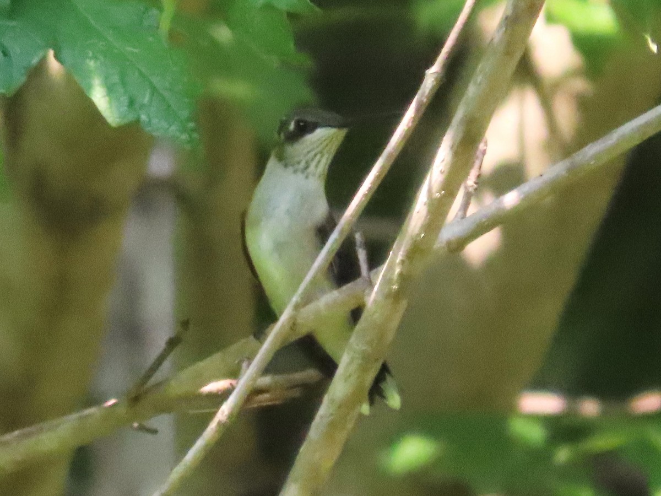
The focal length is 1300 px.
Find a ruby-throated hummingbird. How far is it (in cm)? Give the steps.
Location: (304, 230)
Edges: (283, 122), (362, 410)
Size in pixels = √((362 − 283)² + (410 − 122)²) = 299 px
Real size ≈ 8.4 cm
Depth = focal length × real size / size in pixels = 1300 × 8.4 / 299 = 36.5 cm
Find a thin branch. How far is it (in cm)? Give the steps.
Location: (158, 360)
Edges: (130, 397), (189, 321)
Size in pixels = √((189 − 130)² + (397 − 321)²) = 96 px
Real size ≈ 2.1 cm
Depth = focal length × real size / size in pixels = 1300 × 2.1 / 96 = 28.4 cm
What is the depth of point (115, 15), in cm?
23.8
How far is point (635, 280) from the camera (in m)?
0.444
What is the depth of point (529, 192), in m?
0.231
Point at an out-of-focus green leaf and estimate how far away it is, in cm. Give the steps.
Location: (242, 73)
Edges: (175, 20), (288, 109)
Size in pixels = √((288 − 175)² + (109 − 20)²) = 144 px
Real size ≈ 3.5 cm
Depth = focal length × real size / size in pixels = 1300 × 3.5 / 144 = 31.6 cm
